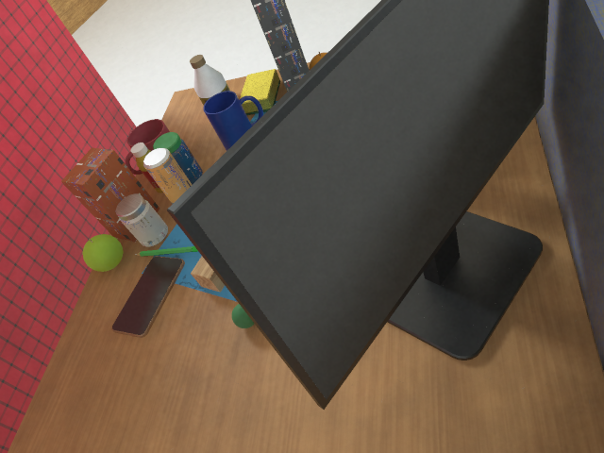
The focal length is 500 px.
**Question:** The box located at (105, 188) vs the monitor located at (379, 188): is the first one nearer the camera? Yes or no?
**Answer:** No.

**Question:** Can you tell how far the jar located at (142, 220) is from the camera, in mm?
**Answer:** The distance from the camera to the jar located at (142, 220) is 906 millimeters.

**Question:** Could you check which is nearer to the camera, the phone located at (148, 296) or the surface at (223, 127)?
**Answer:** Between the phone located at (148, 296) and the surface at (223, 127), the lens is nearest to the phone located at (148, 296).

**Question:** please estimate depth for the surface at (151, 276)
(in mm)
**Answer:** Measured from the camera, the surface at (151, 276) is 896 millimeters away.

